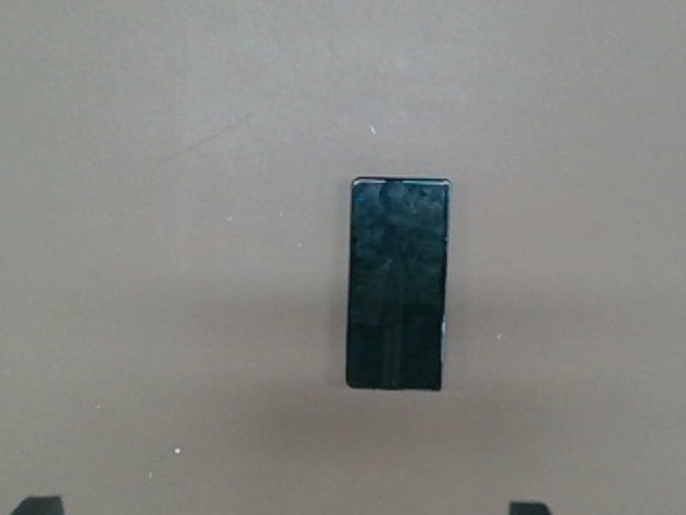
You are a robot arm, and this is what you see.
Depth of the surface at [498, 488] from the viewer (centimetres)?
57.6
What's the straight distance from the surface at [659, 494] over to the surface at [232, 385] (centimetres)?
33.6
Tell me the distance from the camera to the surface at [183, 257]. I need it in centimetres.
55.9
